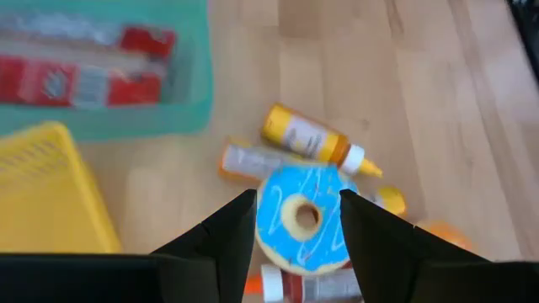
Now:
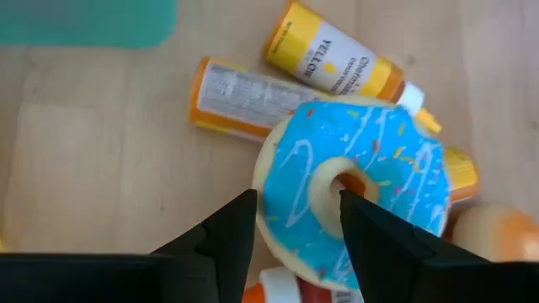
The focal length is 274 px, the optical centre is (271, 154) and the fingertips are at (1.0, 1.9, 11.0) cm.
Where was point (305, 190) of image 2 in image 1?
[279, 213]
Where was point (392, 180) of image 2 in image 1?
[327, 206]
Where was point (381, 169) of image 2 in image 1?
[321, 200]
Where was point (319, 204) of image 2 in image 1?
[288, 221]
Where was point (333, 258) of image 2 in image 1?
[296, 251]
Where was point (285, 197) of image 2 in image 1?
[267, 217]
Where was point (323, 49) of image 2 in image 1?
[293, 132]
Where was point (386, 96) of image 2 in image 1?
[337, 155]
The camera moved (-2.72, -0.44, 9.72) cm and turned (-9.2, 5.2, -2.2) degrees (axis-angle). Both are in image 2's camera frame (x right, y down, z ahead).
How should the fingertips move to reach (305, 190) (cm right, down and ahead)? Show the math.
Same point in image 1: (279, 213)
Lens distortion: small
Without the rotation = (279, 213) rotated by (9.2, -5.2, 2.2) degrees = (253, 168)
Disparity in x = 253 - 305 = -52 px
Pixels from centre = 253 - 271 = -18 px
Depth = (focal length × move right - pixels from centre × move ahead) / disparity = (274 × (-2.72) - (-18) × 9.72) / (-52) = (-745.28 - (-174.96)) / (-52) = -570.32 / (-52) = 11.0 cm
Right of the camera = (x - centre x) × depth / focal length = (305 - 271) × 11.0 / 274 = 1.4 cm
Down from the camera = (y - centre y) × depth / focal length = (190 - 154) × 11.0 / 274 = 1.4 cm
Offset = (right, down, depth) - fingertips = (1.4, 1.4, 11.0) - (1.0, 1.9, 11.0) = (0.4, -0.5, 0.0) cm
Is that point where the fingertips would close? yes
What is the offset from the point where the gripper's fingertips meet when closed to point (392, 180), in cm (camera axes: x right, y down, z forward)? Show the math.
Same point in image 1: (327, 206)
Lens distortion: small
Without the rotation = (327, 206) rotated by (9.2, -5.2, 2.2) degrees = (300, 163)
Disparity in x = 300 - 392 = -92 px
Pixels from centre = 300 - 271 = 29 px
Depth = (focal length × move right - pixels from centre × move ahead) / disparity = (274 × (-2.72) - 29 × 9.72) / (-92) = (-745.28 - 281.88) / (-92) = -1027.16 / (-92) = 11.2 cm
Right of the camera = (x - centre x) × depth / focal length = (392 - 271) × 11.2 / 274 = 4.9 cm
Down from the camera = (y - centre y) × depth / focal length = (180 - 154) × 11.2 / 274 = 1.1 cm
Offset = (right, down, depth) - fingertips = (4.9, 1.1, 11.2) - (1.0, 1.9, 11.0) = (3.9, -0.8, 0.2) cm
Is that point where the fingertips would close? maybe
